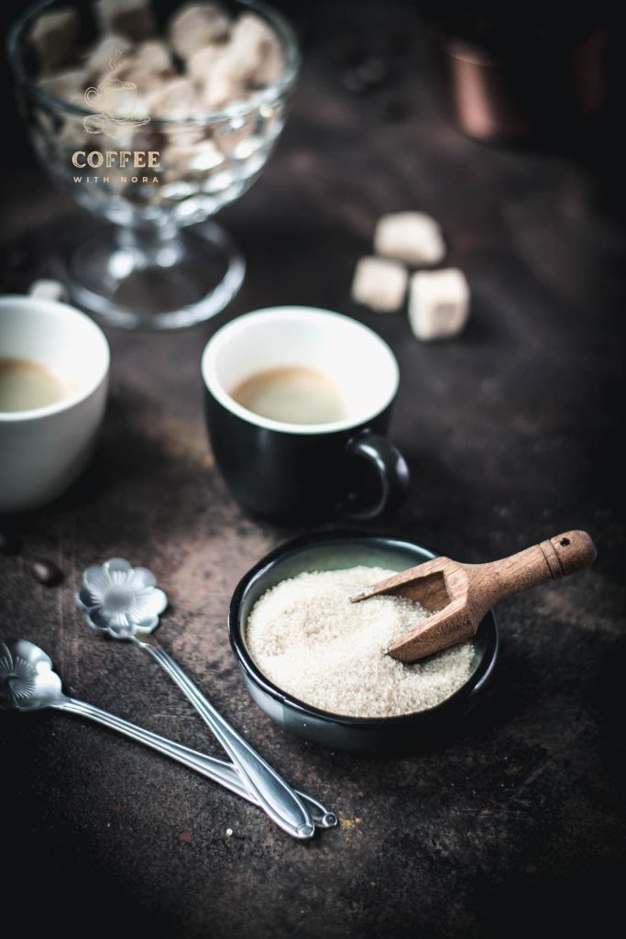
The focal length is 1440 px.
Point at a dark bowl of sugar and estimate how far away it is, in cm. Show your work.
Location: (325, 719)
Edges: (260, 561), (440, 734)
Size in pixels = √((440 - 260)² + (734 - 561)²) = 250 px
Real size ≈ 7.7 cm
Depth = focal length × real size / size in pixels = 1440 × 7.7 / 250 = 44.4 cm
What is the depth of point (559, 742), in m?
0.463
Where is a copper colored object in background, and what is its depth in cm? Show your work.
Location: (524, 83)
Edges: (450, 93), (605, 72)
Size in pixels = √((605 - 450)² + (93 - 72)²) = 156 px
Real size ≈ 7.5 cm
Depth = focal length × real size / size in pixels = 1440 × 7.5 / 156 = 69.2 cm
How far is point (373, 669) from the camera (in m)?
0.444
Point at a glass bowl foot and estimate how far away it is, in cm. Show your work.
Location: (155, 276)
Edges: (67, 280), (243, 270)
Size in pixels = √((243 - 67)² + (280 - 270)²) = 176 px
Real size ≈ 7.6 cm
Depth = focal length × real size / size in pixels = 1440 × 7.6 / 176 = 62.2 cm
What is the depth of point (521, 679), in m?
0.477
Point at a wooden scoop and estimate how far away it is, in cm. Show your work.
Location: (475, 590)
Edges: (353, 601), (591, 543)
Size in pixels = √((591 - 353)² + (601 - 543)²) = 245 px
Real size ≈ 7.6 cm
Depth = focal length × real size / size in pixels = 1440 × 7.6 / 245 = 44.7 cm
